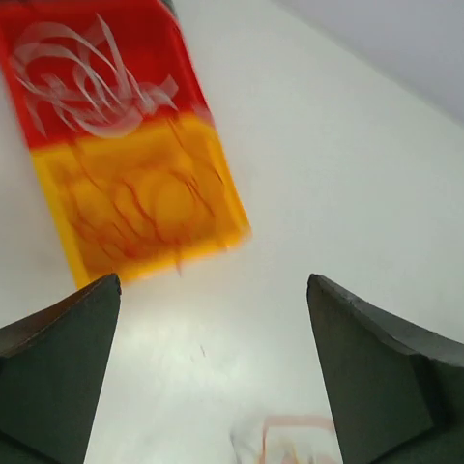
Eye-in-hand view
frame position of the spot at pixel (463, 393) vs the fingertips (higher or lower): lower
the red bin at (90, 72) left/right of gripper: left
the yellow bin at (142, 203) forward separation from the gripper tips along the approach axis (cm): 18.5
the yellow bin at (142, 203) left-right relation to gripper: left
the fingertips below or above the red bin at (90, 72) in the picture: below
